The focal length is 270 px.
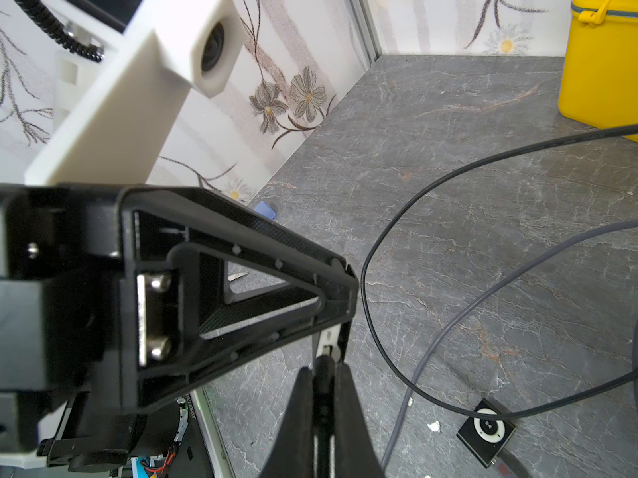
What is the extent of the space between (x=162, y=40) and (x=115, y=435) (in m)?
0.382

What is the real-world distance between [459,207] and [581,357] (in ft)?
0.618

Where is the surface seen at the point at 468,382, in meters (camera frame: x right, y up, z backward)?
(0.147, -0.131, -0.267)

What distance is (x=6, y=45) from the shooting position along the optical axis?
1.199 ft

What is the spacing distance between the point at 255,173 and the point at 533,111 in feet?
1.750

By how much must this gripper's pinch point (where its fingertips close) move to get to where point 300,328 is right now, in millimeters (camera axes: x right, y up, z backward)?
(-8, 15, -14)

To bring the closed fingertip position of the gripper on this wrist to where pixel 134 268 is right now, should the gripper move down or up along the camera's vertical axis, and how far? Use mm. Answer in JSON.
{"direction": "up", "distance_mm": 41}

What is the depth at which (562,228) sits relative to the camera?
291 millimetres

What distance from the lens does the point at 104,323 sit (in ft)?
0.263

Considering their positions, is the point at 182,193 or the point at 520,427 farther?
the point at 520,427

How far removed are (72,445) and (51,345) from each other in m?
0.319

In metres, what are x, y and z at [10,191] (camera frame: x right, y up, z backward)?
(-0.071, 0.010, -0.062)

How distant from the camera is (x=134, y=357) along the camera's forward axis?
81 mm

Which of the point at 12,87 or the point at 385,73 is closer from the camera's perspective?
the point at 12,87

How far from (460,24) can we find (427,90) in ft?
0.439

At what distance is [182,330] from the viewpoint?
0.297ft

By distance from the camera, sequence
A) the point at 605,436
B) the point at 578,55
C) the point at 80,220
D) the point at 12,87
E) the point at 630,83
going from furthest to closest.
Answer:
the point at 12,87
the point at 578,55
the point at 630,83
the point at 605,436
the point at 80,220

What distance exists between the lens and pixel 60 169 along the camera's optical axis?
83 millimetres

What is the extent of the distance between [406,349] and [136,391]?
0.283m

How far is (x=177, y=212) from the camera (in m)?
0.079

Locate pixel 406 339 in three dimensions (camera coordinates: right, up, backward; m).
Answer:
(0.101, -0.108, -0.312)

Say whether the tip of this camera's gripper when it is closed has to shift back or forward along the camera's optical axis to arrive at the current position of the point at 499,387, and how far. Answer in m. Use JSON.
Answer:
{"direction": "forward", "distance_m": 0.158}

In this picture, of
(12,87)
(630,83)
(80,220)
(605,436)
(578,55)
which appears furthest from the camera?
(12,87)

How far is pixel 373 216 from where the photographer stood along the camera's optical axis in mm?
420

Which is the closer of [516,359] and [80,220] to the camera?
[80,220]

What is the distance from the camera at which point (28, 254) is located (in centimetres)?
6.5

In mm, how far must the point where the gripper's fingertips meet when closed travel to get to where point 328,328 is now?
24
